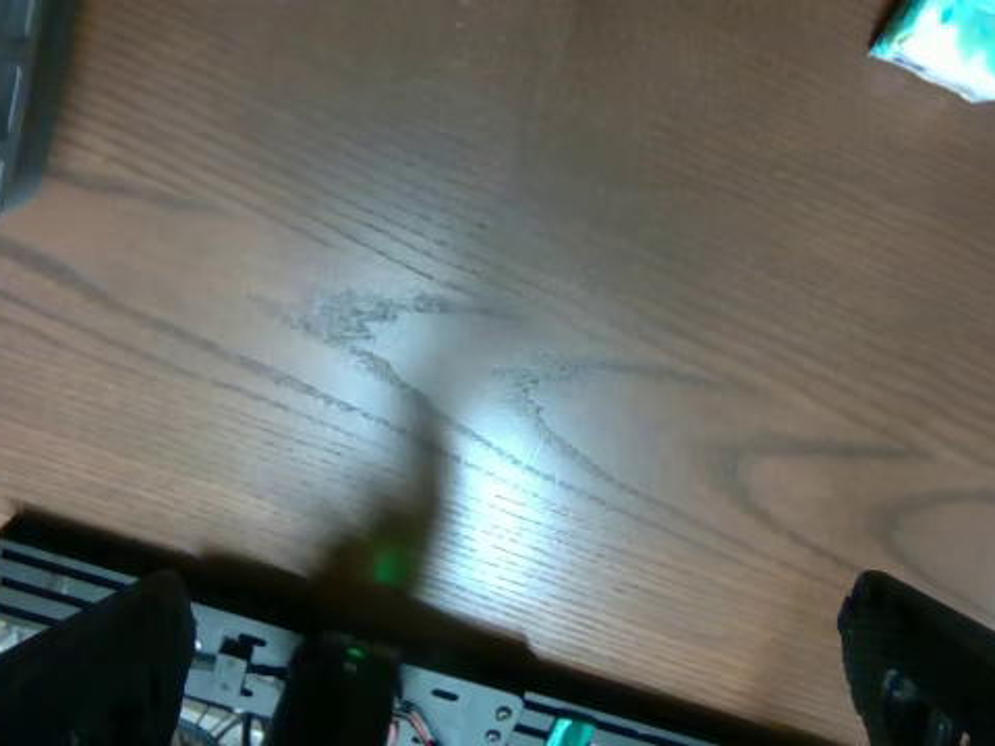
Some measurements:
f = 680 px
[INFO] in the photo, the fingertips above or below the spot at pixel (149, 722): Above
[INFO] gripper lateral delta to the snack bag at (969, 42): Right: 0.167 metres
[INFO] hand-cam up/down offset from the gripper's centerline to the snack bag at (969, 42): Up: 0.074 metres
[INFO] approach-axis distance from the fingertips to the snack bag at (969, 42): 0.201 metres
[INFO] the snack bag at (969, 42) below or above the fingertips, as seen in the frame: Above
